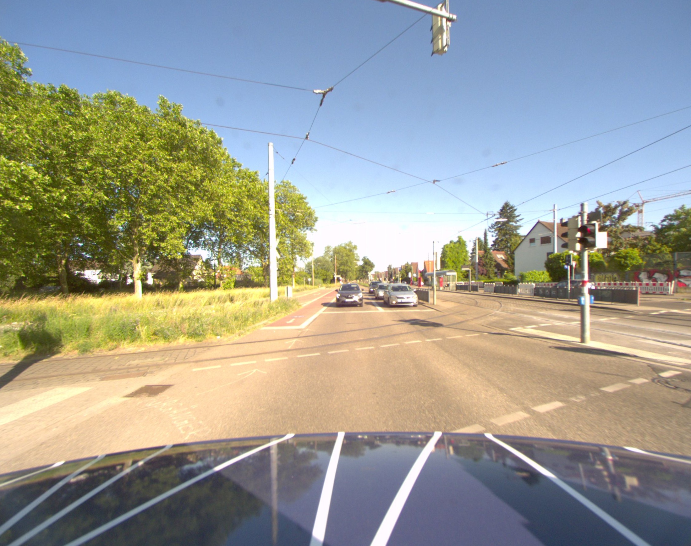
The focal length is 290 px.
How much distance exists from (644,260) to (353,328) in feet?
121

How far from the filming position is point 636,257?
26988 millimetres

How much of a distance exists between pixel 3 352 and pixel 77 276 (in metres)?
49.6

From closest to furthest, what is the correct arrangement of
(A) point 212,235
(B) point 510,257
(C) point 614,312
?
(C) point 614,312 → (A) point 212,235 → (B) point 510,257

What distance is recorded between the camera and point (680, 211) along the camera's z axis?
50.4m

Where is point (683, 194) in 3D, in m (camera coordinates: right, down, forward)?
(87.68, -20.16, 76.79)

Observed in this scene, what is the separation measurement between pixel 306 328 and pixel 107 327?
590 cm

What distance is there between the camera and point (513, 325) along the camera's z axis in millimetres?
10302

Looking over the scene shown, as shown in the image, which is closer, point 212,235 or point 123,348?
point 123,348

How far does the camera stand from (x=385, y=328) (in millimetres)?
10134

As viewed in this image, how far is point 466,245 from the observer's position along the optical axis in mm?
76063

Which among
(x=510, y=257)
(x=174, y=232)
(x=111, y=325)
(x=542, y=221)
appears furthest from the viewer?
(x=510, y=257)

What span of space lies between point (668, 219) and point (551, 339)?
68263 millimetres

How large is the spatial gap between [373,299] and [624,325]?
18705mm

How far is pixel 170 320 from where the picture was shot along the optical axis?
8.49 metres

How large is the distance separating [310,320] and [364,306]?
7358 mm

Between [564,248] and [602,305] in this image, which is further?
[602,305]

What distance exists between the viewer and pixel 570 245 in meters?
6.99

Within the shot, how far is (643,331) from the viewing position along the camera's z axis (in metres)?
8.78

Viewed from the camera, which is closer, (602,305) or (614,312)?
(614,312)

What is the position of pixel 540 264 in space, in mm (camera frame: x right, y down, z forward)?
(33872, -1302, 50362)

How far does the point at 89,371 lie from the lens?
5853 mm

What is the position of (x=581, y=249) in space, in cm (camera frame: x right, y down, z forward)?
(561, -54, 694)
